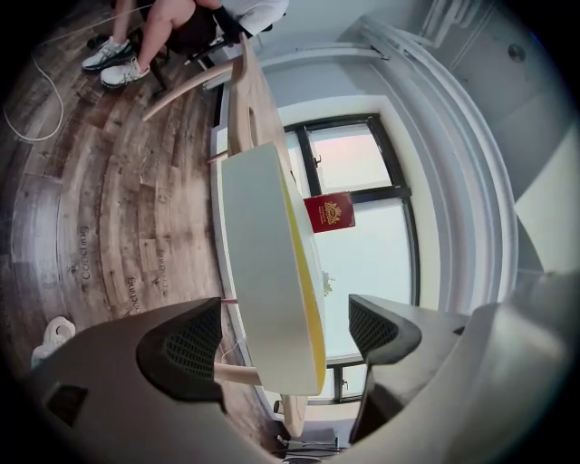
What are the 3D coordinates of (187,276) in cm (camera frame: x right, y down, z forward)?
(-66.5, 29.5, 74.6)

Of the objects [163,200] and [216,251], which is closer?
[163,200]

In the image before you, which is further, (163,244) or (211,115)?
(211,115)

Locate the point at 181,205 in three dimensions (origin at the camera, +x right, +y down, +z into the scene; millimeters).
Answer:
(-731, -178, 782)

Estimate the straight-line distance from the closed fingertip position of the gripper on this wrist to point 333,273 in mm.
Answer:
1237

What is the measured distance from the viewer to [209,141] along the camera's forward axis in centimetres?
109.2

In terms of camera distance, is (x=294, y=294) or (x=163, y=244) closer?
(x=294, y=294)

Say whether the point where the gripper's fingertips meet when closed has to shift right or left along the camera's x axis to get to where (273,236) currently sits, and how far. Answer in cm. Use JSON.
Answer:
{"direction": "left", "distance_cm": 2.0}

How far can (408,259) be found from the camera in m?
1.094

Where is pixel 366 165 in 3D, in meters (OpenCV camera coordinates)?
(0.769, -0.662, 1.188)

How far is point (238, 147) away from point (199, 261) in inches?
38.66

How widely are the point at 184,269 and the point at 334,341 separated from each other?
5.085 ft

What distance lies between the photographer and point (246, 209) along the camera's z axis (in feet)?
0.341

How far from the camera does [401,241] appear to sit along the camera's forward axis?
3.658ft

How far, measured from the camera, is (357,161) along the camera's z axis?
3.963 feet

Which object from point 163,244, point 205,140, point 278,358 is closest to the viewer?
point 278,358

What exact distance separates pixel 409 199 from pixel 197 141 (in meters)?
2.016

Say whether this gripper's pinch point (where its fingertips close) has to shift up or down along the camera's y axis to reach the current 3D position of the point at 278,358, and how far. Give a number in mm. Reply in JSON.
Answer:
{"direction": "down", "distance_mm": 51}

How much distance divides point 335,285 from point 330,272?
146 millimetres

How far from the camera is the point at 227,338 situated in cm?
98.2

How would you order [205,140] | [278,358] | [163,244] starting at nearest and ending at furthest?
[278,358]
[163,244]
[205,140]

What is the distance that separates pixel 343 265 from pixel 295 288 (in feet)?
4.144

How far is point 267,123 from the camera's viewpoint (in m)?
0.370

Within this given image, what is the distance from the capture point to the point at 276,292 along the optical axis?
0.094 meters

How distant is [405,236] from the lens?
1.109 m

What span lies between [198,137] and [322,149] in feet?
3.910

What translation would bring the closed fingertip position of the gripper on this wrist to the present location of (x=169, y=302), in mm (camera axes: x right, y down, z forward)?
(-692, 349, 466)
